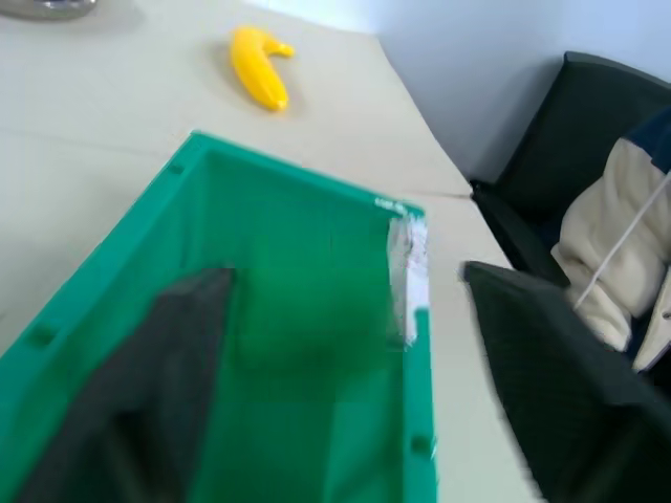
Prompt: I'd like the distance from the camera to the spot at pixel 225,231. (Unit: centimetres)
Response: 19.8 cm.

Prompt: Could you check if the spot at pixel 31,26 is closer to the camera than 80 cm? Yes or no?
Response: Yes.

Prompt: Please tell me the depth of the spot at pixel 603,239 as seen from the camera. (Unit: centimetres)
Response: 64.7 cm.

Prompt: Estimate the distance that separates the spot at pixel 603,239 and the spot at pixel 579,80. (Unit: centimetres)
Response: 33.7 cm.

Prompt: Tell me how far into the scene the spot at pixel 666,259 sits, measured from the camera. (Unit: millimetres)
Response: 581 mm.

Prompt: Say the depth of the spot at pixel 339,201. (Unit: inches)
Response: 7.5 in.

